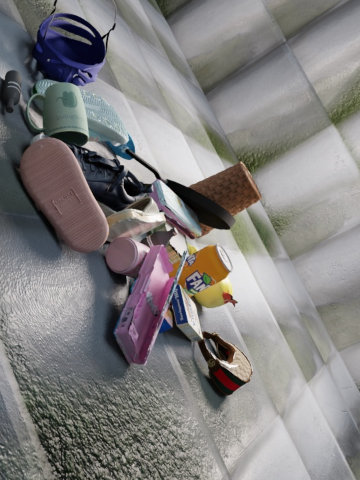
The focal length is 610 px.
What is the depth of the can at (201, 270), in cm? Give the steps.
Opposite edges: (170, 275), (228, 254)
Real span across the line of sight: about 12.8 cm
Apparent span = sqrt((228 - 170)^2 + (275 - 254)^2) = 62 px
Distance from the camera = focal length * real span / apparent span = 610 * 12.8 / 62 = 125.9 cm
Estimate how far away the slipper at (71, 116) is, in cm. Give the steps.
Opposite edges: (25, 114), (126, 130)
Real span across the line of sight: about 21.0 cm
Apparent span = sqrt((126 - 25)^2 + (130 - 114)^2) = 102 px
Distance from the camera = focal length * real span / apparent span = 610 * 21.0 / 102 = 125.6 cm
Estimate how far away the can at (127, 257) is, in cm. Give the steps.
Opposite edges: (107, 247), (142, 263)
Real span across the line of sight: about 7.0 cm
Apparent span = sqrt((142 - 107)^2 + (263 - 247)^2) = 38 px
Distance from the camera = focal length * real span / apparent span = 610 * 7.0 / 38 = 112.4 cm
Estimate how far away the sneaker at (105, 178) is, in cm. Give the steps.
Opposite edges: (68, 145), (138, 198)
Real span across the line of sight: about 16.1 cm
Apparent span = sqrt((138 - 68)^2 + (198 - 145)^2) = 88 px
Distance from the camera = focal length * real span / apparent span = 610 * 16.1 / 88 = 111.6 cm
